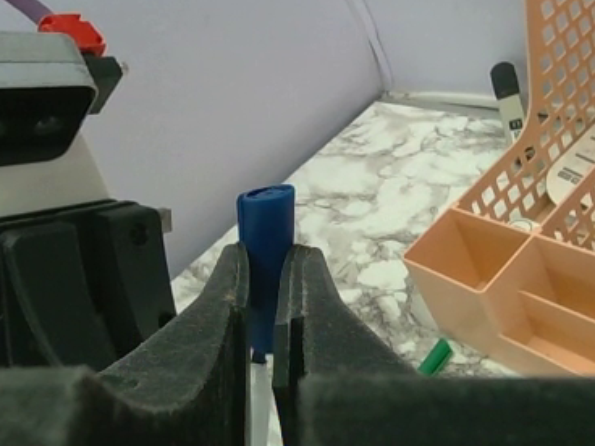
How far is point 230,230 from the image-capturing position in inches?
32.97

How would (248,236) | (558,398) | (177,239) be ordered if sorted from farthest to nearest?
(177,239) > (248,236) > (558,398)

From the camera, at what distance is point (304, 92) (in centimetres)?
87.8

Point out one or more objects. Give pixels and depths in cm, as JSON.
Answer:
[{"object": "green cap", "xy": [435, 356], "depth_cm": 51.7}, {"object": "blue cap", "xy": [265, 228], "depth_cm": 13.9}]

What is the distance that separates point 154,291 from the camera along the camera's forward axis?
218mm

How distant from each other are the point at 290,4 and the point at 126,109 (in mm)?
260

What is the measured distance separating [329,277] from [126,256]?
0.360ft

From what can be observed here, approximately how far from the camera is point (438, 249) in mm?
520

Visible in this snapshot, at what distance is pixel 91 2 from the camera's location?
2.283 ft

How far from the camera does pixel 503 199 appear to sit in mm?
549

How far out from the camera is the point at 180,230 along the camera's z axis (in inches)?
32.70

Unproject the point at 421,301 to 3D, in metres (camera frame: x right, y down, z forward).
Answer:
(0.112, 0.070, 0.581)

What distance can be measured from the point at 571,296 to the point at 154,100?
0.519 meters

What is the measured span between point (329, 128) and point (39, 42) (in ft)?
2.428

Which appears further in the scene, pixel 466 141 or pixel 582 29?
pixel 466 141

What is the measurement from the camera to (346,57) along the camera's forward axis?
89.9 cm

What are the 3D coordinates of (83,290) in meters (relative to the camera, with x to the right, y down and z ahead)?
(-0.067, 0.021, 0.201)

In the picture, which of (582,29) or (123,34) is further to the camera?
(123,34)
